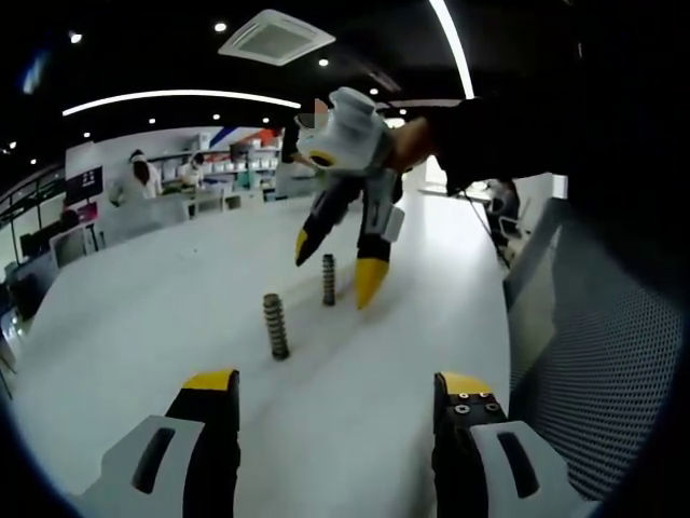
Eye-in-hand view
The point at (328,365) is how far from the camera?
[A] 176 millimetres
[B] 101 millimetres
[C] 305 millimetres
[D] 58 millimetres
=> A
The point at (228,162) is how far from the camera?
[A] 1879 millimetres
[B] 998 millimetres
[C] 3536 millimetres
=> C
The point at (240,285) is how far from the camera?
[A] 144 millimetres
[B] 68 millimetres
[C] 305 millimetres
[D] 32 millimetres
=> C
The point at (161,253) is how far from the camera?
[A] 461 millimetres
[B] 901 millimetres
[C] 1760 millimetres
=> A
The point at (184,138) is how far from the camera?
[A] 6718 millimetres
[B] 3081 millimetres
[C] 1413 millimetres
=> B
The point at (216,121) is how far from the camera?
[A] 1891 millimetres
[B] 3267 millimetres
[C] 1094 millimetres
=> B
